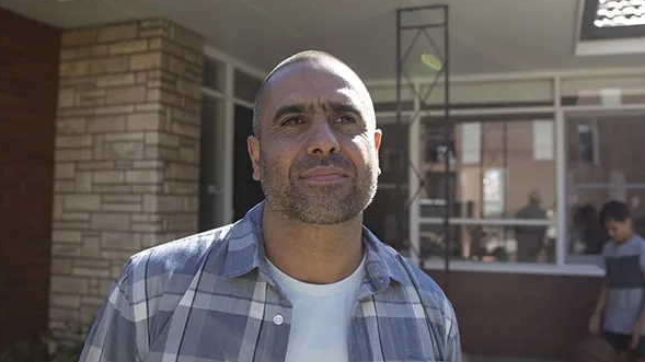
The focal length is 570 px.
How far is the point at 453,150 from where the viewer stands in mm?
6617

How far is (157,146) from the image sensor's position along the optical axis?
436 centimetres

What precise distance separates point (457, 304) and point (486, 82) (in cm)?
256

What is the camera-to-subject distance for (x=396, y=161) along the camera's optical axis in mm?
6838

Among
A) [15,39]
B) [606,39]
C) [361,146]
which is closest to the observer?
[361,146]

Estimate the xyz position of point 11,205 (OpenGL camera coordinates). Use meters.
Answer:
(-2.26, -0.18, -4.28)

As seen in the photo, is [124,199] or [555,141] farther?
[555,141]

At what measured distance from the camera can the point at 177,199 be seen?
4585 millimetres

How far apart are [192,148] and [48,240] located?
132 cm

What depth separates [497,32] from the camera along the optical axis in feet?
15.7

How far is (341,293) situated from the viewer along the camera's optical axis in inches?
57.8

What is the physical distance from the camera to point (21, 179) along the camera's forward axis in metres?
4.37

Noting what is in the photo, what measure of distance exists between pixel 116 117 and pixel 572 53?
410 cm

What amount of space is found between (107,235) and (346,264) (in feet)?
11.2

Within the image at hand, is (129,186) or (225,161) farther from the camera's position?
(225,161)

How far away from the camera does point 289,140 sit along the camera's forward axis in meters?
1.48

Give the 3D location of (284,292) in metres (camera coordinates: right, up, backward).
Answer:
(-0.09, -0.28, -1.41)

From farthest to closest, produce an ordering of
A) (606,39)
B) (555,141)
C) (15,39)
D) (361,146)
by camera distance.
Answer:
1. (555,141)
2. (606,39)
3. (15,39)
4. (361,146)

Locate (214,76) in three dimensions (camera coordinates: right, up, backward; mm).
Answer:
(-1041, 1014, -5576)

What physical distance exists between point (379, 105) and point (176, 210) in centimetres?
310

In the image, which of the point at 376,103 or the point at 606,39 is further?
the point at 376,103

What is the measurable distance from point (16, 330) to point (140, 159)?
1.55 meters

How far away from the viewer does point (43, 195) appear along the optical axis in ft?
15.0
